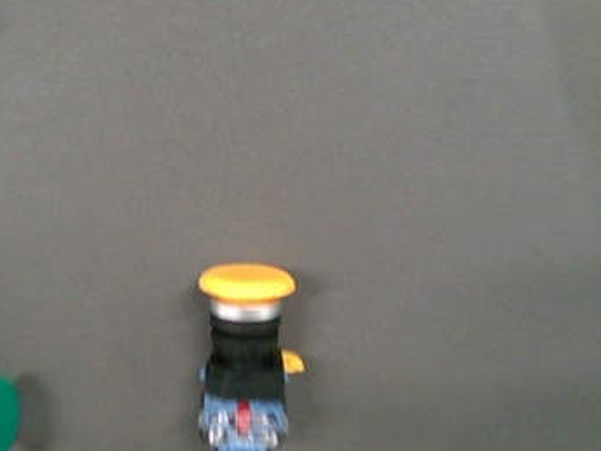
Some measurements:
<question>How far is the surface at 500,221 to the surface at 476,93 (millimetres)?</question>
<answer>55</answer>
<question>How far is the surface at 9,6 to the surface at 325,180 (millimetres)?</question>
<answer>154</answer>
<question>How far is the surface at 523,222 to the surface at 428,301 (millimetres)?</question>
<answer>52</answer>
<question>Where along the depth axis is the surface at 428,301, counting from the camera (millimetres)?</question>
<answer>305</answer>
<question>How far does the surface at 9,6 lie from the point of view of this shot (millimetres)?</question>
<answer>274</answer>
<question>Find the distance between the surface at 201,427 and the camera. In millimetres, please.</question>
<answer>273</answer>
